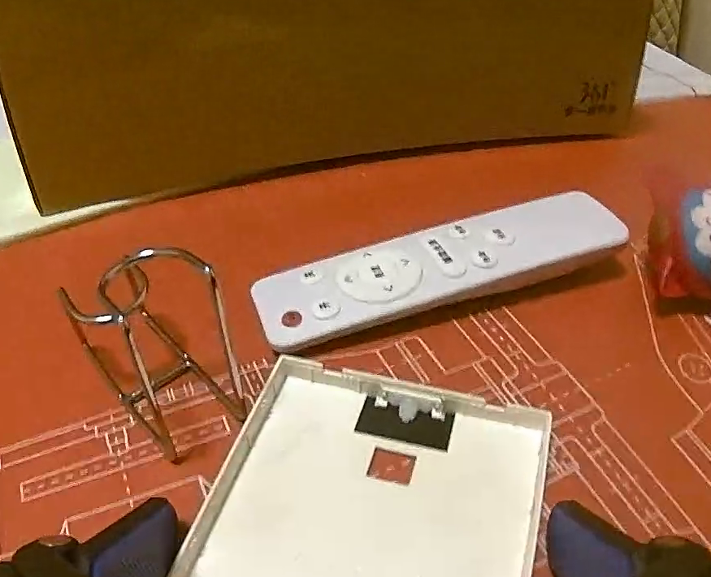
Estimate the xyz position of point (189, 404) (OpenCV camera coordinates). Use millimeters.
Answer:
(-53, 36, 185)

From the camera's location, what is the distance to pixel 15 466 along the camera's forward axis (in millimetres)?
165

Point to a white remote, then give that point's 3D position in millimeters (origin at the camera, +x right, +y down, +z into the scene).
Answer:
(437, 264), at (29, -9, 215)

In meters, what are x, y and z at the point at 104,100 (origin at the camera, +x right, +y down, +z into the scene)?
(-0.111, -0.086, 0.245)

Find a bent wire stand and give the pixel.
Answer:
(140, 357)

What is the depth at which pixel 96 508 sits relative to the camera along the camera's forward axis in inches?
6.08

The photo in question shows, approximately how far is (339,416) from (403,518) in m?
0.04

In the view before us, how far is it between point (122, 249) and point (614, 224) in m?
0.21

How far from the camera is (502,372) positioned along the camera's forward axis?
19.5cm

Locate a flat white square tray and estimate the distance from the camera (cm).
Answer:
[380,519], 15.1 cm

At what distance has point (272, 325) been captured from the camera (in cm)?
20.1

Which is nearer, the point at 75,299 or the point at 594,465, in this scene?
the point at 594,465

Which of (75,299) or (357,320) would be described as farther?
(75,299)

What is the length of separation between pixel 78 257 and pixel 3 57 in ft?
0.32

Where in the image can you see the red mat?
(664, 431)

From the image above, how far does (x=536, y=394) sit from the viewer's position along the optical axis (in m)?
0.19

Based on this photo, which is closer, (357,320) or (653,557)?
(653,557)

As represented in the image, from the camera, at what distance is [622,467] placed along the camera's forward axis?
0.16m

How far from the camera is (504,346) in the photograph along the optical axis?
0.670 ft

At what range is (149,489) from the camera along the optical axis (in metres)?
0.16

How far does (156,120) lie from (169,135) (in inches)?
0.40

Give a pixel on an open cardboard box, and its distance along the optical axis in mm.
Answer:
[316,49], 260 mm
